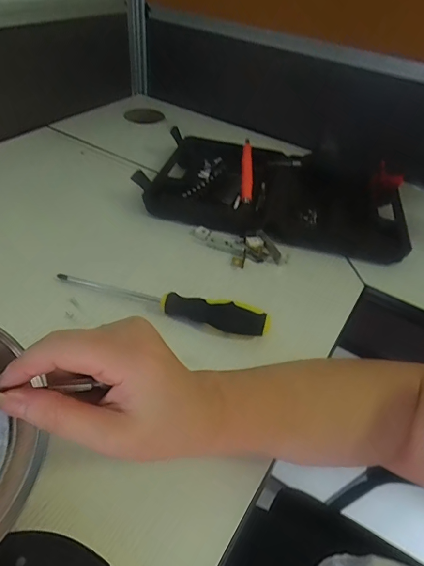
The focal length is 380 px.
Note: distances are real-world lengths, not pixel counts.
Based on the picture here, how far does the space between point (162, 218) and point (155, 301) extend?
15.4 centimetres

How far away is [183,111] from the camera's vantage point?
0.766 meters

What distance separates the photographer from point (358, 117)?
2.029ft

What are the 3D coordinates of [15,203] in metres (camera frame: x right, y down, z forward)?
(-0.281, -0.114, 0.551)

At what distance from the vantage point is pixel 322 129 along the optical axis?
648 mm

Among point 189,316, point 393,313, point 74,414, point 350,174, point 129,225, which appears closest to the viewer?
point 74,414

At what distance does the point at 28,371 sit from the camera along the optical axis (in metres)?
0.185

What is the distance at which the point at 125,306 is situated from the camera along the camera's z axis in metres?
0.398

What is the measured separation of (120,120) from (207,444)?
0.680m

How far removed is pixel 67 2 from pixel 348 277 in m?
0.762

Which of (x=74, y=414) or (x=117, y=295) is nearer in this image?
(x=74, y=414)

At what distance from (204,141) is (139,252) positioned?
0.257 meters

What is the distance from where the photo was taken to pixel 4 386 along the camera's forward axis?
187 mm

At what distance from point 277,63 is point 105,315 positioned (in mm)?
482

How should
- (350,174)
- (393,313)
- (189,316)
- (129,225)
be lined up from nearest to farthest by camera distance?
(189,316) → (393,313) → (129,225) → (350,174)

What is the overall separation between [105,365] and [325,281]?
1.087ft

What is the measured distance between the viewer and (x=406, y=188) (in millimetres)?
573

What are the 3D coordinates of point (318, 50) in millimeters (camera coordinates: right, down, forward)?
(161, -353, 583)

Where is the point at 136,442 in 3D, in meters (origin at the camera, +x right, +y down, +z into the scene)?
(-0.038, 0.079, 0.192)

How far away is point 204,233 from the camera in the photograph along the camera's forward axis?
18.99 inches

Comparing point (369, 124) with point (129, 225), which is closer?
point (129, 225)

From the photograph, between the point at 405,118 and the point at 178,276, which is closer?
the point at 178,276

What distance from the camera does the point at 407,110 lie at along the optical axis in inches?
23.11
